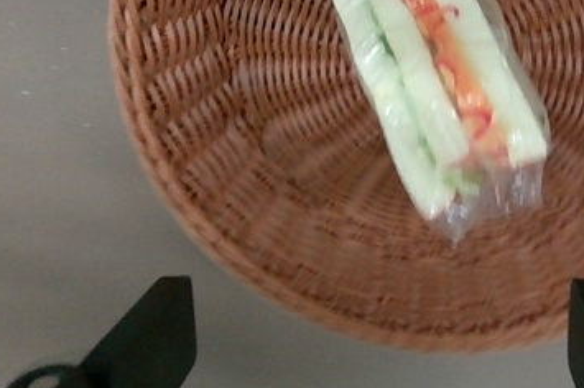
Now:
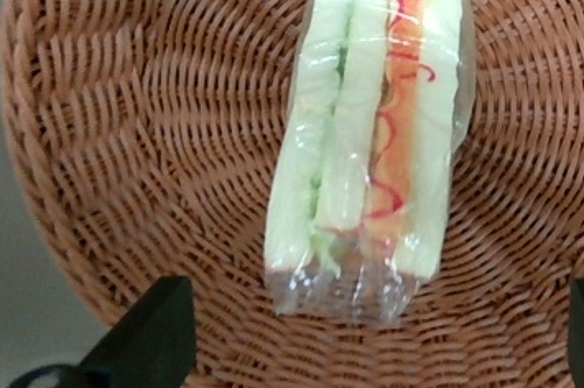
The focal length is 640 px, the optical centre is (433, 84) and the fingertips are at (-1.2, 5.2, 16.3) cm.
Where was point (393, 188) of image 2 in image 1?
[478, 109]
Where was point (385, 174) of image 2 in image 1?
[466, 103]
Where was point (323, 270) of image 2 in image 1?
[465, 196]
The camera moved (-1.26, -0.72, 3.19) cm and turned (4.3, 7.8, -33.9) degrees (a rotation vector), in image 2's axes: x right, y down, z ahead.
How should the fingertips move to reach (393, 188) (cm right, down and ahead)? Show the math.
Match in image 1: (478, 109)
Lens distortion: small
Without the rotation = (478, 109) rotated by (-4.3, -7.8, 33.9) degrees = (360, 151)
Shift in y = 151 − 188 = -37 px
Pixels from centre = 151 − 84 = 67 px
Depth = (focal length × move down − pixels from centre × move ahead) / shift = (640 × (-0.72) − 67 × 3.19) / (-37) = (-460.8 − 213.73) / (-37) = -674.53 / (-37) = 18.2 cm
Right of the camera = (x − centre x) × depth / focal length = (393 − 433) × 18.2 / 640 = -1.1 cm
Down from the camera = (y − centre y) × depth / focal length = (188 − 84) × 18.2 / 640 = 3.0 cm
From the fingertips = (right, down, depth) − fingertips = (-1.1, 3.0, 18.2) − (-1.2, 5.2, 16.3) = (0.1, -2.2, 1.9) cm
Between the fingers? no
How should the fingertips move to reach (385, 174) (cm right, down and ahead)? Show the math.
Match in image 1: (466, 103)
Lens distortion: small
Without the rotation = (466, 103) rotated by (-4.3, -7.8, 33.9) degrees = (353, 139)
Shift in y = 139 − 174 = -35 px
Pixels from centre = 139 − 84 = 55 px
Depth = (focal length × move down − pixels from centre × move ahead) / shift = (640 × (-0.72) − 55 × 3.19) / (-35) = (-460.8 − 175.45) / (-35) = -636.25 / (-35) = 18.2 cm
Right of the camera = (x − centre x) × depth / focal length = (385 − 433) × 18.2 / 640 = -1.4 cm
Down from the camera = (y − centre y) × depth / focal length = (174 − 84) × 18.2 / 640 = 2.6 cm
From the fingertips = (right, down, depth) − fingertips = (-1.4, 2.6, 18.2) − (-1.2, 5.2, 16.3) = (-0.2, -2.6, 1.9) cm
Between the fingers? no
